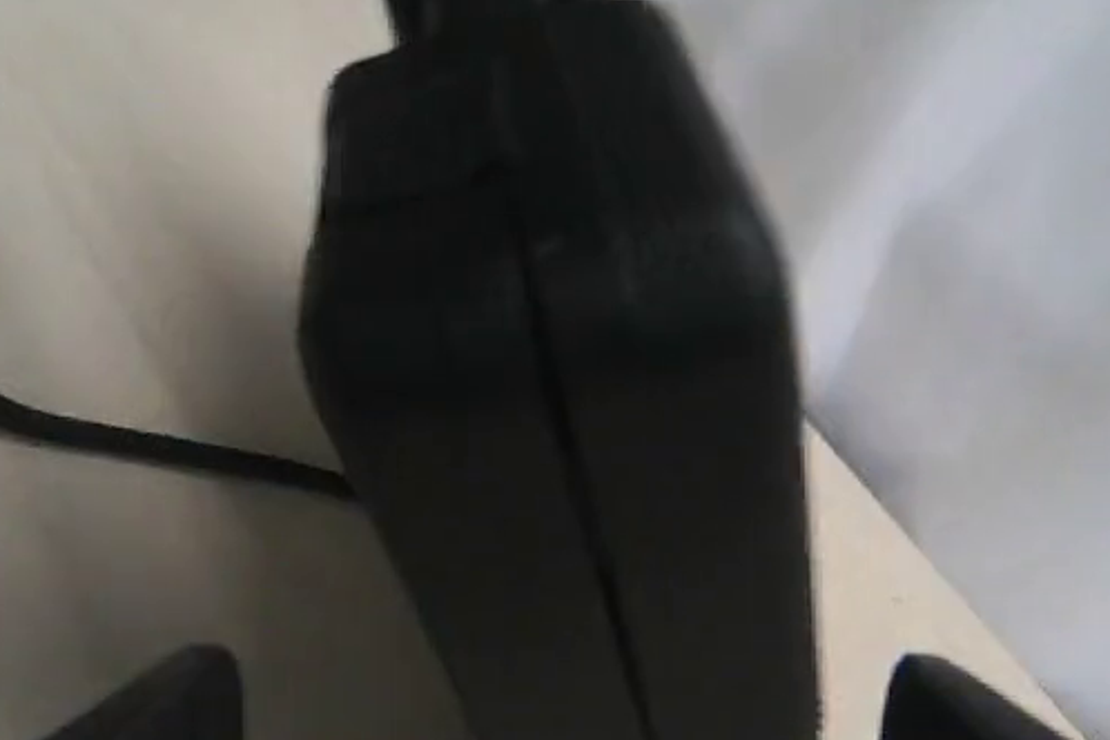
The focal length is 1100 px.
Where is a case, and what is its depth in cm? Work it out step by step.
Pixel: (562, 493)
Edge pixels: (368, 515), (806, 481)
Apparent span = √((806 − 368)² + (515 − 481)²) = 439 px
Physical span ≈ 5.4 cm
Depth = focal length × physical span ÷ apparent span = 1100 × 5.4 ÷ 439 = 13.5 cm
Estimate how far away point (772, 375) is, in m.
0.122
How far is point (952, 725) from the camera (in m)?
0.101
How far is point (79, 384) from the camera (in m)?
0.307
